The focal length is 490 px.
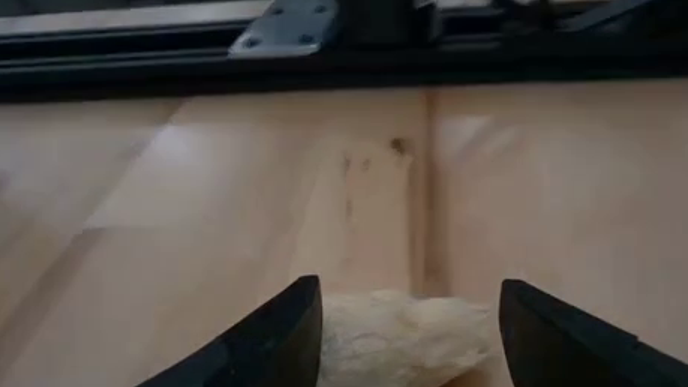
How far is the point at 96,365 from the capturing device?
0.451 feet

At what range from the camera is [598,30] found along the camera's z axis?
238 millimetres

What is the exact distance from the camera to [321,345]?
3.99 inches

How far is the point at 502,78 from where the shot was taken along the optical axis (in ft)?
0.790

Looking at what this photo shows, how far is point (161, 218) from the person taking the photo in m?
0.188

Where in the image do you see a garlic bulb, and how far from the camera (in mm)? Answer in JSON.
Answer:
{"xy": [378, 366], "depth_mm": 110}

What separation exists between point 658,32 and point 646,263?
0.155m

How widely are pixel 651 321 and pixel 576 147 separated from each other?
8.4cm

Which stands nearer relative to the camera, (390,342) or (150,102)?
(390,342)

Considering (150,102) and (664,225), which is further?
(150,102)

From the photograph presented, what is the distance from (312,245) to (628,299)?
9.7cm

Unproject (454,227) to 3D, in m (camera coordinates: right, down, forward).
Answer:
(0.037, 0.011, 0.161)

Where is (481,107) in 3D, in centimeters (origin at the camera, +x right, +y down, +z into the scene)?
(6.3, -3.9, 22.1)

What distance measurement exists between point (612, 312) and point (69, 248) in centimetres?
18.2

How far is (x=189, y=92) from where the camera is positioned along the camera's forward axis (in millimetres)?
275

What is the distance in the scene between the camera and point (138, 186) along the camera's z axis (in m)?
0.208

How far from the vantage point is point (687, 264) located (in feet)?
0.443

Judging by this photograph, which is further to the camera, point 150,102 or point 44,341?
point 150,102
